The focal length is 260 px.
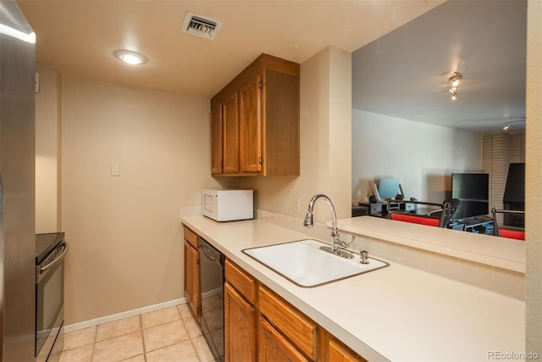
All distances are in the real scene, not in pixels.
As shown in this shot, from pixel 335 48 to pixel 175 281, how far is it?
2.54 metres

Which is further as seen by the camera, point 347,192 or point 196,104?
point 196,104

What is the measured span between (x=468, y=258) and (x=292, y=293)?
72cm

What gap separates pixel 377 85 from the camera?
9.48ft

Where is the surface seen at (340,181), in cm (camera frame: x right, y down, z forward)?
(47, 1, 175)

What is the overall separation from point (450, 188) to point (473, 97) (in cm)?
303

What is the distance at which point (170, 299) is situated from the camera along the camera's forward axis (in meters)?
2.61

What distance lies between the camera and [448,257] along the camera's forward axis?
3.63ft

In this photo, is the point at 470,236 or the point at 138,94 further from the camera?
the point at 138,94

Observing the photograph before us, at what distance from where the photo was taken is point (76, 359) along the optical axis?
1861 mm

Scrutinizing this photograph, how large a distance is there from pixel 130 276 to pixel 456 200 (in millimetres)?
3689

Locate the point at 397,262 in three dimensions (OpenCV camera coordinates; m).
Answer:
(0.64, 0.41, 1.29)

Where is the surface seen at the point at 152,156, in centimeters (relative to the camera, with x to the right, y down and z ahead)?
(-116, -24, 253)

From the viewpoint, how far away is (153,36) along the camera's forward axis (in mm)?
1591

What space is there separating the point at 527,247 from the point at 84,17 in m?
2.01

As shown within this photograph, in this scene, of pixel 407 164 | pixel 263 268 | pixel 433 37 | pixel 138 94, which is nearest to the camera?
pixel 263 268

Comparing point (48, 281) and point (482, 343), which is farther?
point (48, 281)

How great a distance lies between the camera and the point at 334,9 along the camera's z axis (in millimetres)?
1345

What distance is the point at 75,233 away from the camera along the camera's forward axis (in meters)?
2.22

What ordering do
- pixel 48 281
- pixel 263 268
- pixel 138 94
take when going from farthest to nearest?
pixel 138 94 > pixel 48 281 > pixel 263 268

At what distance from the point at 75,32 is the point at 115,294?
2.12m

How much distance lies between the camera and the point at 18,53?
27.8 inches

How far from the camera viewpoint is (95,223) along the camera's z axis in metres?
2.29
